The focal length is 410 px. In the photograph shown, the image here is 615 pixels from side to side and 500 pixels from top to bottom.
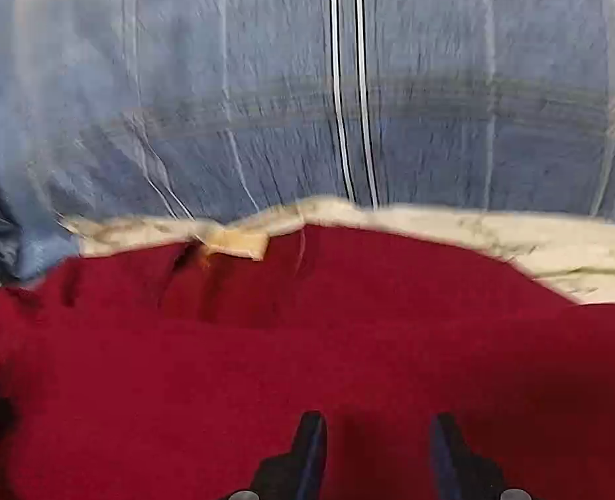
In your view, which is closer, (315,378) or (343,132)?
(315,378)

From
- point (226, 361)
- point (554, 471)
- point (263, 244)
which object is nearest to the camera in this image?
point (554, 471)

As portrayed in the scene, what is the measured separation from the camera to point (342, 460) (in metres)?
0.13

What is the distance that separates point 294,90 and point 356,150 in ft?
0.17

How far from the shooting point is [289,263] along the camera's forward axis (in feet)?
0.75

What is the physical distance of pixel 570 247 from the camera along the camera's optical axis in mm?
202

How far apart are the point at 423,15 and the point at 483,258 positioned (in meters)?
0.14

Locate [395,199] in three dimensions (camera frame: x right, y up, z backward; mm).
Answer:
(54, 32, -250)

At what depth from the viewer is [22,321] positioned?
0.26 m

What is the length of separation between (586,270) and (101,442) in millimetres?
276

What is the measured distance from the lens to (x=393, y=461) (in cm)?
12.3

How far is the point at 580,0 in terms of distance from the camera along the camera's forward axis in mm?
157

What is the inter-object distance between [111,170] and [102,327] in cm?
13.1

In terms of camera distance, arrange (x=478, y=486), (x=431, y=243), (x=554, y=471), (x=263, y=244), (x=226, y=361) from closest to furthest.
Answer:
(x=478, y=486) < (x=554, y=471) < (x=226, y=361) < (x=431, y=243) < (x=263, y=244)

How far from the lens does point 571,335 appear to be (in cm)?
13.2

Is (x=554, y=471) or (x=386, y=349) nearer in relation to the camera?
(x=554, y=471)

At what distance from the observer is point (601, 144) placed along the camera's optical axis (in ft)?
0.61

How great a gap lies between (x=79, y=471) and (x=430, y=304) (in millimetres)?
197

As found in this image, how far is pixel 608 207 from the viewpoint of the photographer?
20.3cm

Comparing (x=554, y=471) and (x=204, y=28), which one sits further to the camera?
(x=204, y=28)

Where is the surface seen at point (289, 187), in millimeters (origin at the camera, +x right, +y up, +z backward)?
(-12, 41, -268)

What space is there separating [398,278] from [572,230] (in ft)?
0.39

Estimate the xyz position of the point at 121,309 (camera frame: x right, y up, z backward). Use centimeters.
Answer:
(-12.1, -3.3, -24.1)
